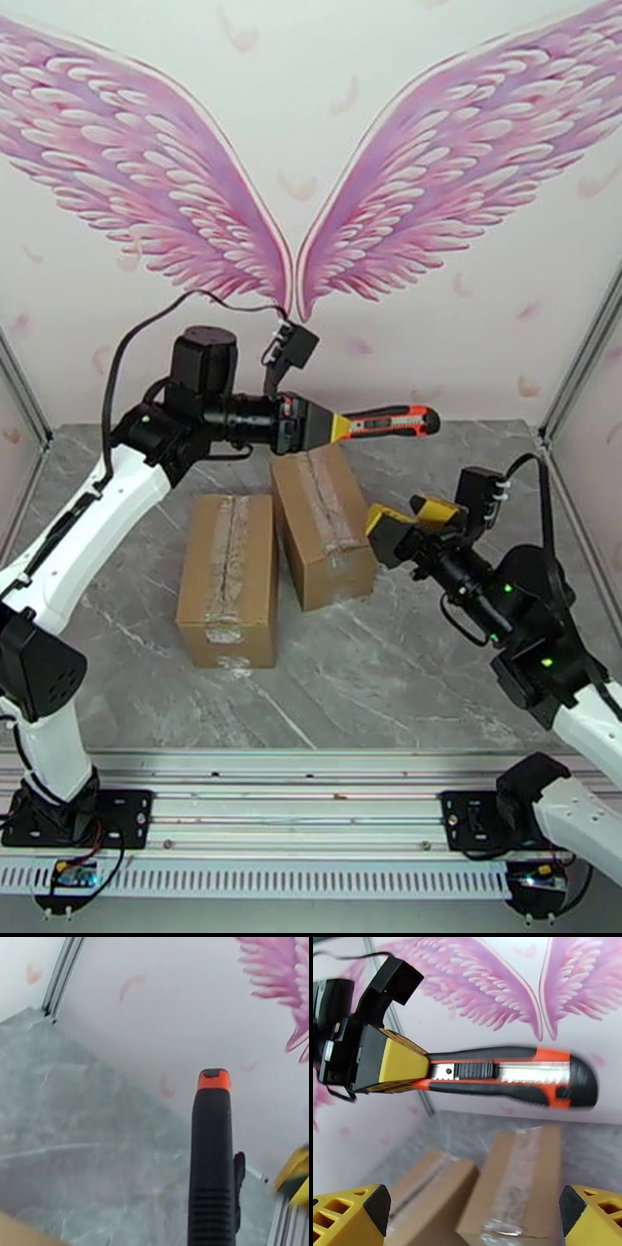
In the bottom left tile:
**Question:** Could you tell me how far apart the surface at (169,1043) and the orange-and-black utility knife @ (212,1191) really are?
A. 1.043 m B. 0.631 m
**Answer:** B

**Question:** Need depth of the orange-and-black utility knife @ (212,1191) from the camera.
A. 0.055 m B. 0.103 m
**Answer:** B

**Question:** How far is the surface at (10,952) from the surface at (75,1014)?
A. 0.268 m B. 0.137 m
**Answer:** A

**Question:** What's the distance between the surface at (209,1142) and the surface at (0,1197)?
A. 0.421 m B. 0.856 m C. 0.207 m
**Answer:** A

